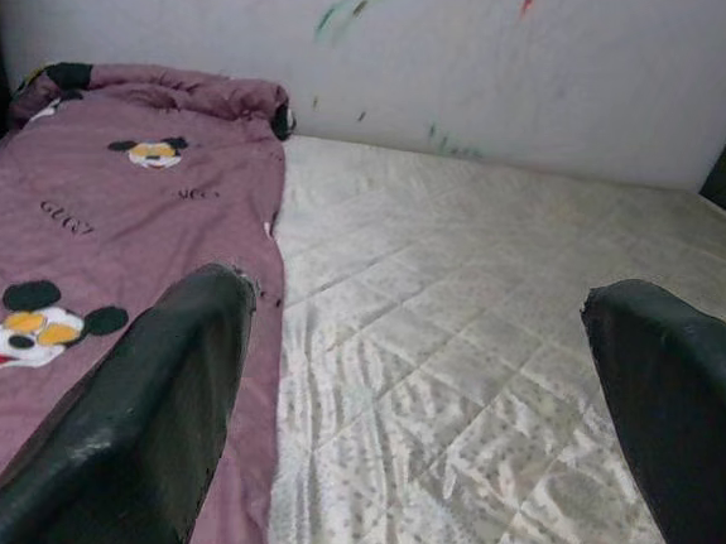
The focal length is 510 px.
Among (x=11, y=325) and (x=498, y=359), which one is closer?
(x=11, y=325)

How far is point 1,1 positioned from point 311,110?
2.097 feet

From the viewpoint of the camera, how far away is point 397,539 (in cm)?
44.8

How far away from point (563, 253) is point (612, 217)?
0.299m

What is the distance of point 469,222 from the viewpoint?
1.008 meters

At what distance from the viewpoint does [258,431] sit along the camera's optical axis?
486 mm

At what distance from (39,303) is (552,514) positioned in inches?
23.05

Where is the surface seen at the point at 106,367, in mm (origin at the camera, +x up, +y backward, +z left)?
(-12, -65, 32)

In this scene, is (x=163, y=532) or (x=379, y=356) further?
(x=379, y=356)

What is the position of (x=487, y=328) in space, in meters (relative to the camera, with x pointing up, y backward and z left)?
(-0.081, -0.728, -0.177)

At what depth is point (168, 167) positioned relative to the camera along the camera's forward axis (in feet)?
2.941

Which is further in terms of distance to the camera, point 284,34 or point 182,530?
point 284,34

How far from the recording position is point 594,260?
97.5cm

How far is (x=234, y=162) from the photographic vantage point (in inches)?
37.86

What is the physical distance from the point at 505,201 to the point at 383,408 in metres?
0.705

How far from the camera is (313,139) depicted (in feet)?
4.019

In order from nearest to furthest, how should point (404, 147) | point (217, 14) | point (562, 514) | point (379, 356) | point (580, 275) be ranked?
point (562, 514) < point (379, 356) < point (580, 275) < point (217, 14) < point (404, 147)

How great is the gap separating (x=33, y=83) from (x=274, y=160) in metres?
0.533

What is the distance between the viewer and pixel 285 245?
814mm

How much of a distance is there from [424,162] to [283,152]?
0.360 m

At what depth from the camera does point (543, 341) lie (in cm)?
72.6

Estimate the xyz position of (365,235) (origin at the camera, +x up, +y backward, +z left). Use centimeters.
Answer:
(6.3, -88.7, -0.5)

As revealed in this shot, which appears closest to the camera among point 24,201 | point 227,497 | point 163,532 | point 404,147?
point 163,532
